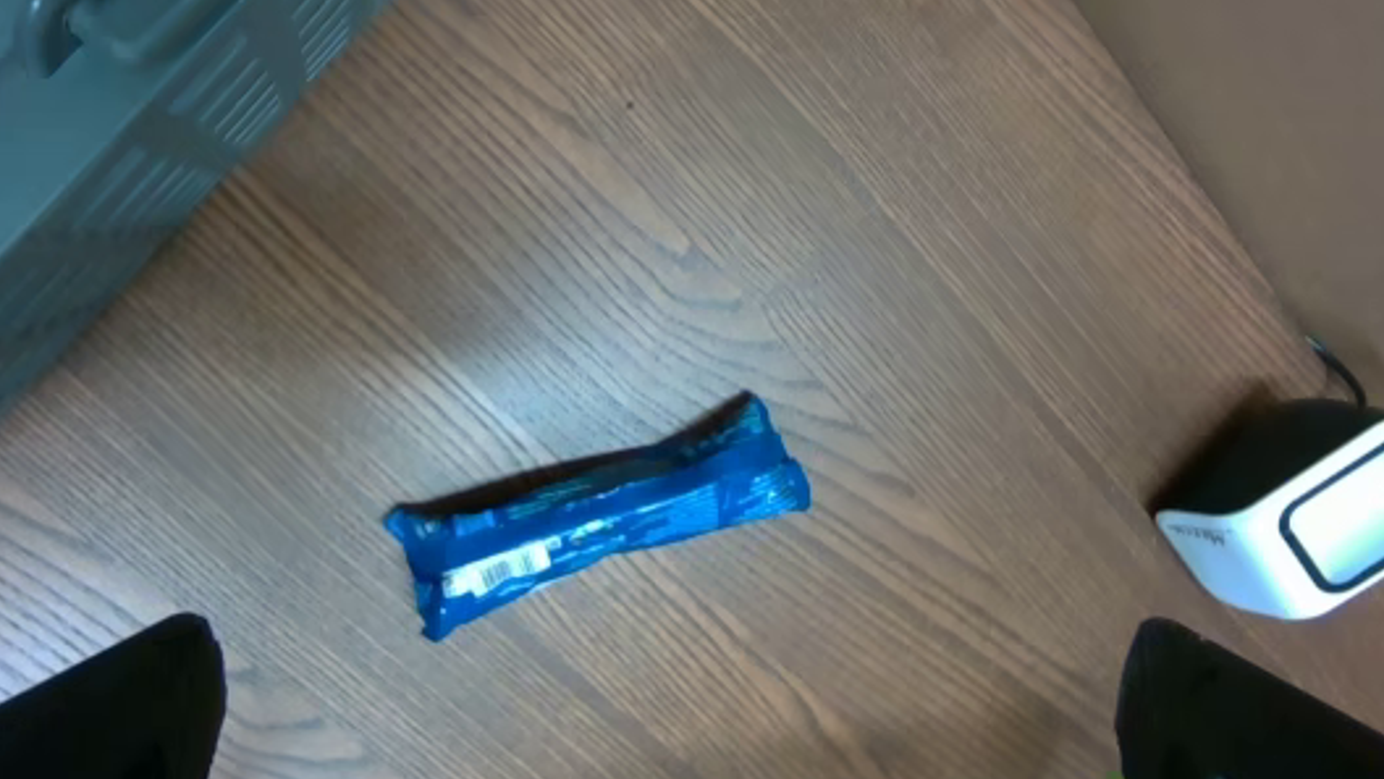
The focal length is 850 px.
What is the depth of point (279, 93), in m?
0.30
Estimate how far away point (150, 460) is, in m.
0.37
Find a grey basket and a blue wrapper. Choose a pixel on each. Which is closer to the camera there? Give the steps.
Grey basket: at (6, 200), depth ~ 16.2 cm
Blue wrapper: at (682, 489), depth ~ 39.9 cm
Compare the depths: 16.2 < 39.9
Closer: grey basket
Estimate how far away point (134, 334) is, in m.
0.36
